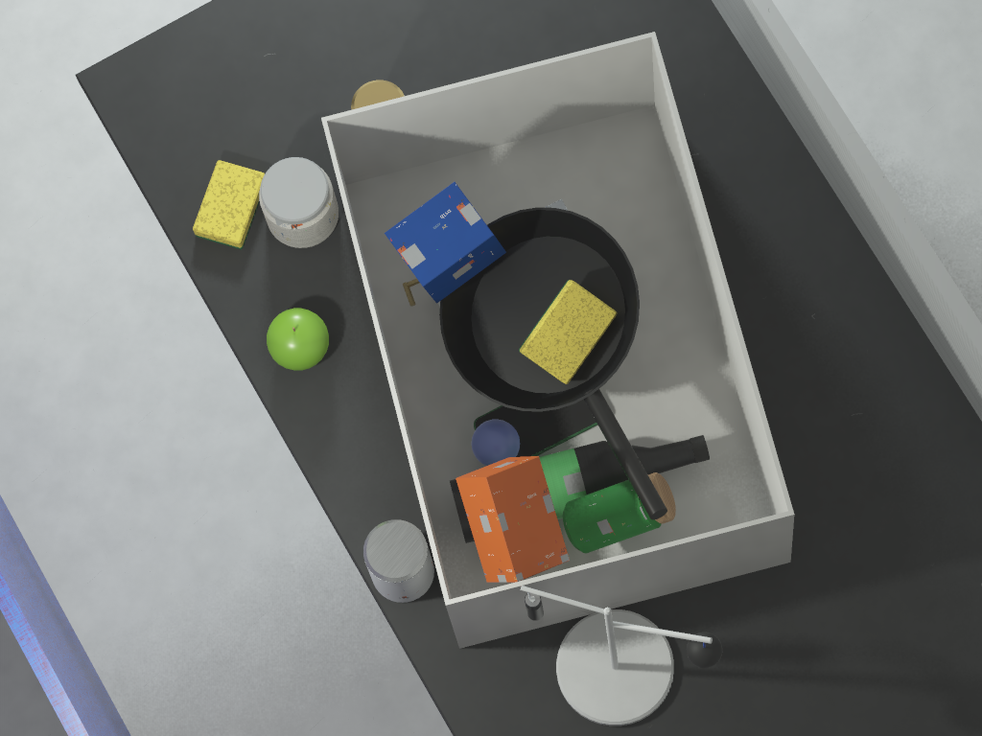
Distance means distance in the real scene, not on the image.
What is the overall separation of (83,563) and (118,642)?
0.12 meters

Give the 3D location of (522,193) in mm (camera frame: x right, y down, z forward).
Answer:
(38, -212, 4300)

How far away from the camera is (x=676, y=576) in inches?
160.36

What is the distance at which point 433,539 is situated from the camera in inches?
156.39

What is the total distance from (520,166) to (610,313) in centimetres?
29.8

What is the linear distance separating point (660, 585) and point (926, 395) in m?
0.40

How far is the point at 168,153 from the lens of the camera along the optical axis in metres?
4.35

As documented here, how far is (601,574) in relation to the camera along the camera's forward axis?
3.98 metres

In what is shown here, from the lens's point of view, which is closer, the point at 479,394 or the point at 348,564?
the point at 479,394

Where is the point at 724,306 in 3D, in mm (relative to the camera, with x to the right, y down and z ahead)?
(268, -71, 4076)

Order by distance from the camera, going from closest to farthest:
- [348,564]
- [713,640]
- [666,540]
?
[713,640], [666,540], [348,564]

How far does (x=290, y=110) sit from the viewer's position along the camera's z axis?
4353 millimetres

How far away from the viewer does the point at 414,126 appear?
165.05 inches

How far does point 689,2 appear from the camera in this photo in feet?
14.31

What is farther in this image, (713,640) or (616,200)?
(616,200)

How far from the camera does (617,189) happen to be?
169.03 inches

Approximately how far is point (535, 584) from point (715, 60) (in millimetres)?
766
